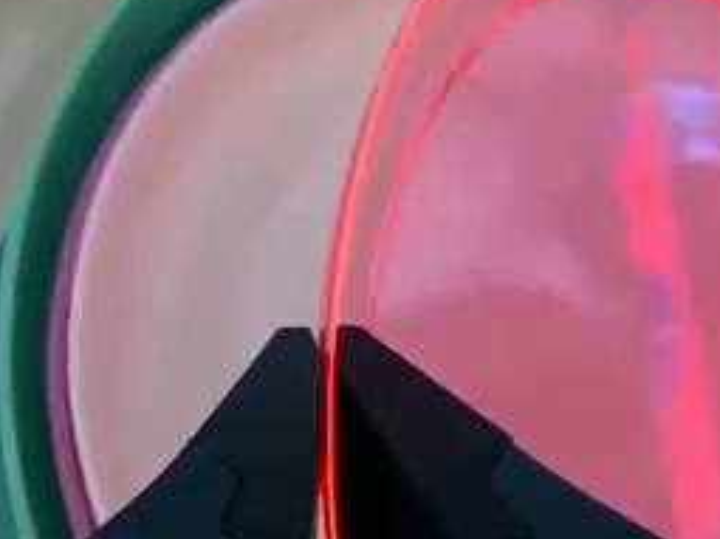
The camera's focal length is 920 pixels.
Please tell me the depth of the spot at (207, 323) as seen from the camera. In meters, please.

That's 0.183 m.

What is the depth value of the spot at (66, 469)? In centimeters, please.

About 16.4 cm.

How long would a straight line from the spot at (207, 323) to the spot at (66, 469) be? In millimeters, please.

39 mm or so.

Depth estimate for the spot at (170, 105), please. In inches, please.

Looks like 7.3 in.

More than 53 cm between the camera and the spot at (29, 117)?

No.

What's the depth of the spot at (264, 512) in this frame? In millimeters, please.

The spot at (264, 512) sits about 64 mm away.

